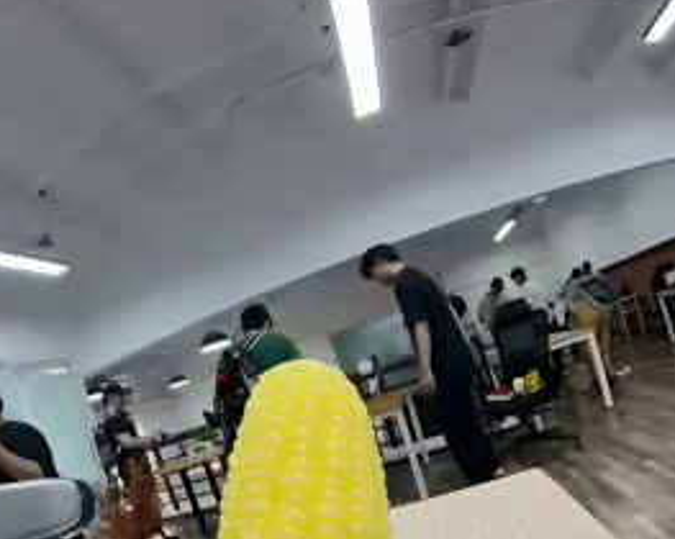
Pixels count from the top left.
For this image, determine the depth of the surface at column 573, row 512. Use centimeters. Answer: About 47.0 cm.
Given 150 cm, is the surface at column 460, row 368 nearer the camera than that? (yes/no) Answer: no
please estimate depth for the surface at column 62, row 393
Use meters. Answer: It's about 3.724 m away.
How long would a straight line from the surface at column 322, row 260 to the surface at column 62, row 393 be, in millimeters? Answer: It comes to 3376 mm.
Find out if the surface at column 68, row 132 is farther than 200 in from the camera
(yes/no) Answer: no
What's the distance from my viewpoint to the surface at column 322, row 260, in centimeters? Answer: The surface at column 322, row 260 sits about 401.2 cm away.
